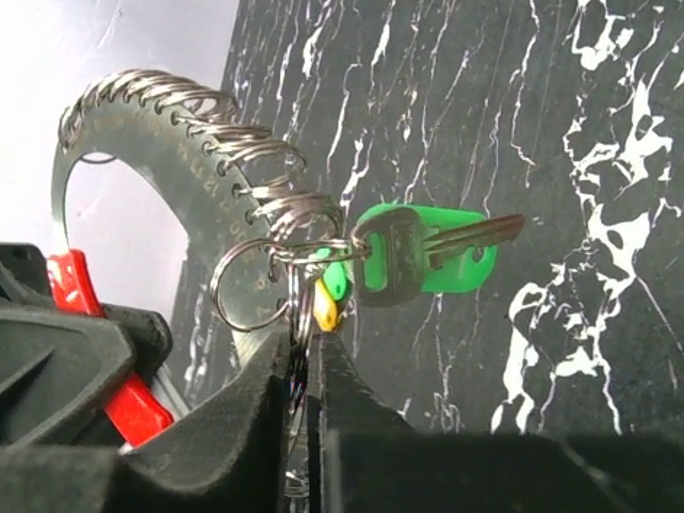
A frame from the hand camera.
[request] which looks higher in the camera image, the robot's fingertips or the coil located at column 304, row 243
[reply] the coil located at column 304, row 243
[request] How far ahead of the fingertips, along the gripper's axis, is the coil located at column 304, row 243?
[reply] 21 millimetres
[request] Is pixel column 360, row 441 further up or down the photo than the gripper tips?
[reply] down
